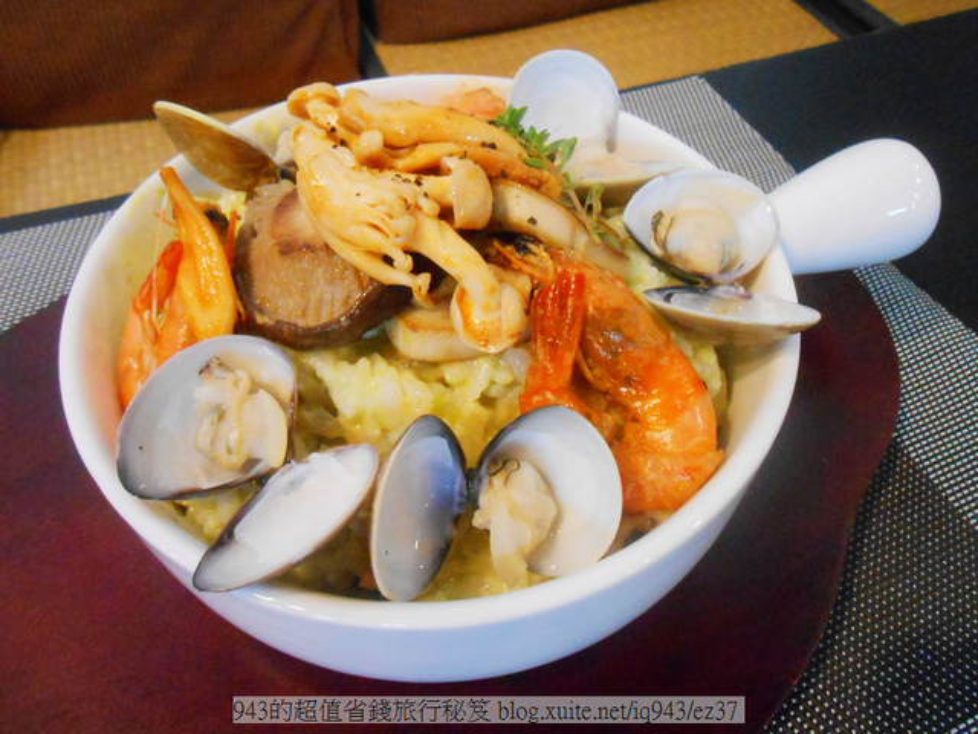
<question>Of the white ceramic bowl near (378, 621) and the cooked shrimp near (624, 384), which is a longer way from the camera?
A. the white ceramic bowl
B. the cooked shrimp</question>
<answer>B</answer>
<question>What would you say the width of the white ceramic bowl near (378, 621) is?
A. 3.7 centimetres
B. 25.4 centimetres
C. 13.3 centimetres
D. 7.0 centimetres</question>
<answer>C</answer>
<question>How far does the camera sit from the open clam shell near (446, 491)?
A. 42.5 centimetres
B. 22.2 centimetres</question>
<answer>B</answer>
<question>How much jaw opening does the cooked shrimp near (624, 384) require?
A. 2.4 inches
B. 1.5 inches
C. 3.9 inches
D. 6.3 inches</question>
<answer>B</answer>
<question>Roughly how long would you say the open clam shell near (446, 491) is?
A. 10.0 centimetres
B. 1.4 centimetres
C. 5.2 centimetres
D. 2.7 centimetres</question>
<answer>C</answer>
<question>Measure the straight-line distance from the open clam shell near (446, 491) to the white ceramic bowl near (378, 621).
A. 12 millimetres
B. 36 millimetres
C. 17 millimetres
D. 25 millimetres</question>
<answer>B</answer>
